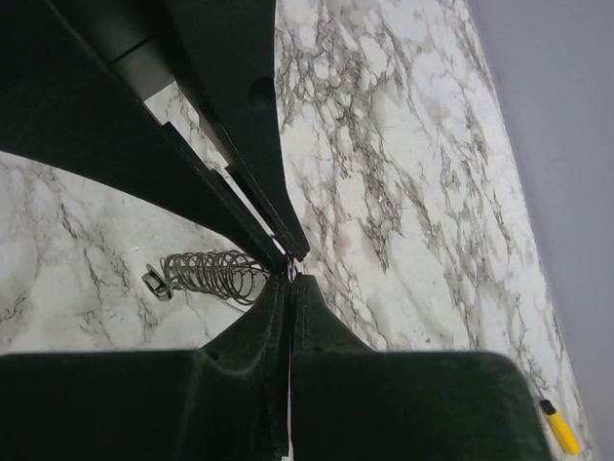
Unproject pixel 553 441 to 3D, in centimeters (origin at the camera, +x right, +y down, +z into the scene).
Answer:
(36.4, 31.1, 55.1)

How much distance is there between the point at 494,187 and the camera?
59.1 cm

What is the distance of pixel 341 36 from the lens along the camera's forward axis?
1.612 feet

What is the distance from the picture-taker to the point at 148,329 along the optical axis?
324 millimetres

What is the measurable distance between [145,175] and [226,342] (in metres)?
0.041

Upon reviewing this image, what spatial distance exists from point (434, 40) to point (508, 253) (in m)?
0.348

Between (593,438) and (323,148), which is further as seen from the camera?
(593,438)

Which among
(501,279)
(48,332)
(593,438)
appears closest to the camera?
(48,332)

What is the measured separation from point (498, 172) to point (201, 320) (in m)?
0.508

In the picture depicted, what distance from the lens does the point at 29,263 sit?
0.293 m

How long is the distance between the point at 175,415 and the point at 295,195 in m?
0.388

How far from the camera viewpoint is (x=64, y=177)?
0.314 meters

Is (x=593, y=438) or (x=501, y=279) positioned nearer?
(x=501, y=279)

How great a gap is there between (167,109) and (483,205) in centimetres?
45.6

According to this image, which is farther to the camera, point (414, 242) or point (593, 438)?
point (593, 438)

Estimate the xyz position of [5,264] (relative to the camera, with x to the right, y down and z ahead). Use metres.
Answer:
(-0.226, 0.026, 0.286)

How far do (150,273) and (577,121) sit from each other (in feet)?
2.008

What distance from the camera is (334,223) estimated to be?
43.3 centimetres

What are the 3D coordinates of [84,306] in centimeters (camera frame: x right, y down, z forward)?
(-17.8, 6.1, 30.5)

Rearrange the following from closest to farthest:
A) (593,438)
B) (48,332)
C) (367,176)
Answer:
(48,332) < (367,176) < (593,438)

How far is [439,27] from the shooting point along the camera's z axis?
59.5 cm

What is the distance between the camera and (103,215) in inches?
12.72

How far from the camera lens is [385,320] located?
1.456ft
